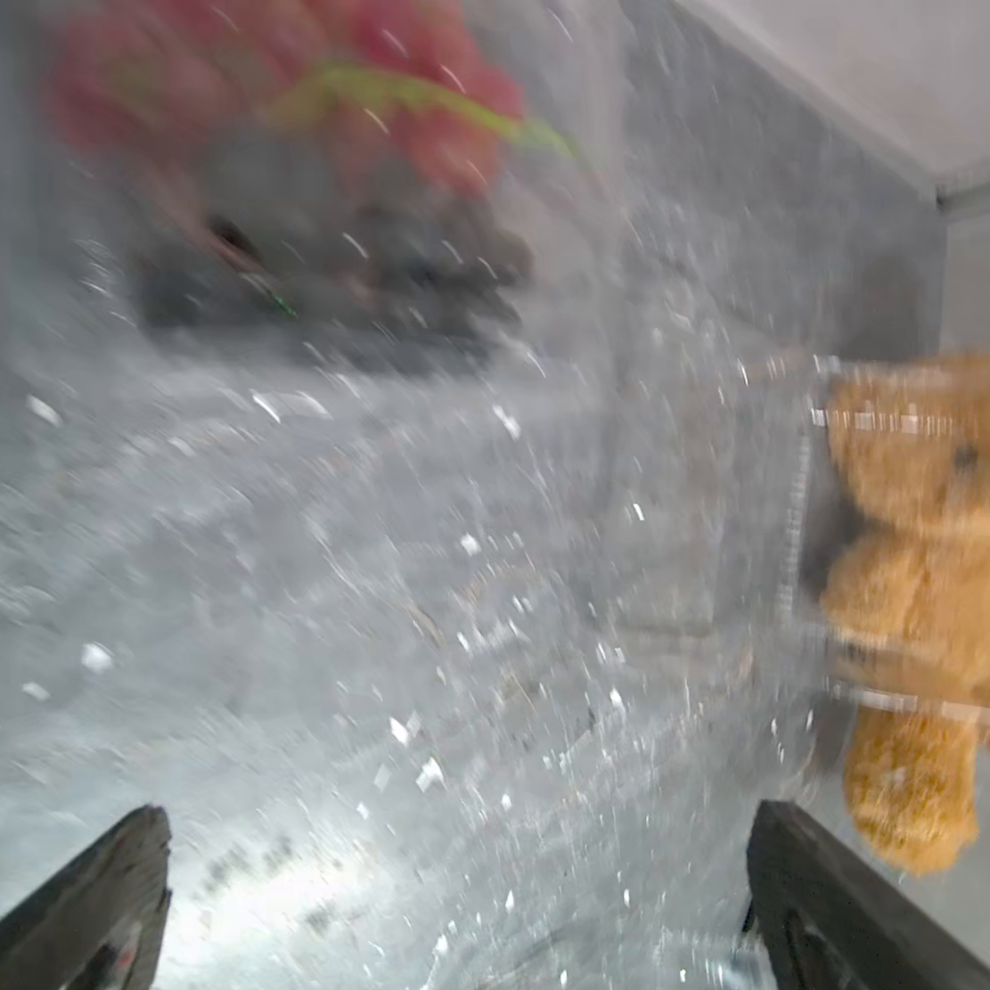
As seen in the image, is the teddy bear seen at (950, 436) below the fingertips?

no

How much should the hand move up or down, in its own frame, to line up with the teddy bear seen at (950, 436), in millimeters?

37 mm down

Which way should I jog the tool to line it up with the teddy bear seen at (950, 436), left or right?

right

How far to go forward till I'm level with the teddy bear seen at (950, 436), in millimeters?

279 mm

